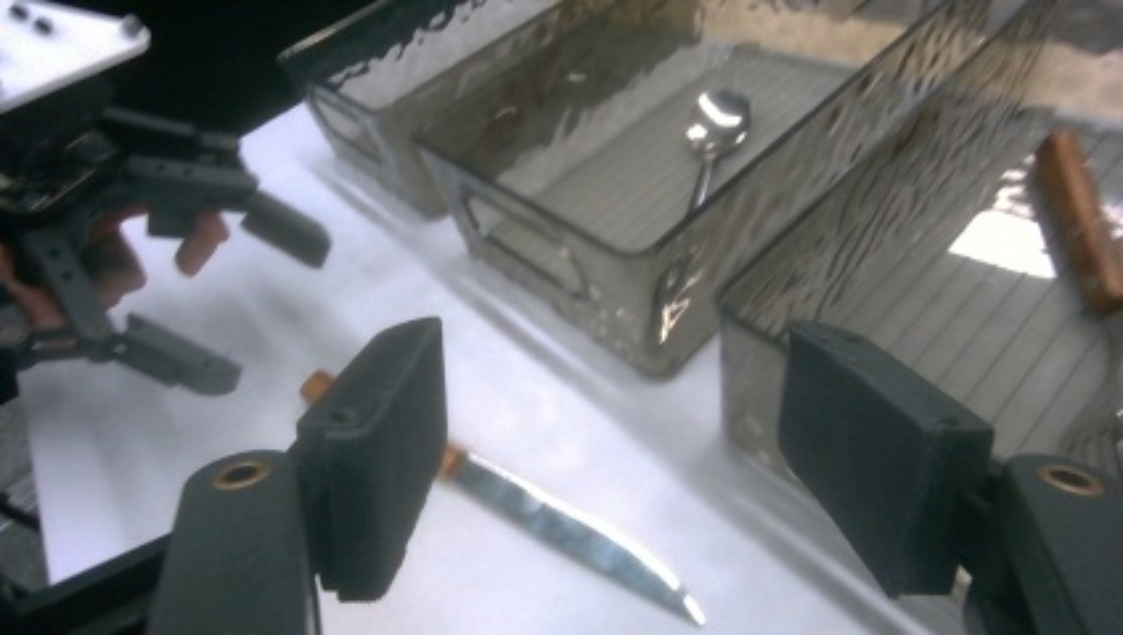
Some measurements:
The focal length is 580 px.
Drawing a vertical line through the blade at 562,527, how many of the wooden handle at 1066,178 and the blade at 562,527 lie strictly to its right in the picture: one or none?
one
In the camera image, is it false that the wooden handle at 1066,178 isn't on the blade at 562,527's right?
yes
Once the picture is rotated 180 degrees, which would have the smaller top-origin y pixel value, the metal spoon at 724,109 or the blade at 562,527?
the blade
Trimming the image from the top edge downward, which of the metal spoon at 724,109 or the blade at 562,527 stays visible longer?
the blade
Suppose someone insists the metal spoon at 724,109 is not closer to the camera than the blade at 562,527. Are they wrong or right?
right
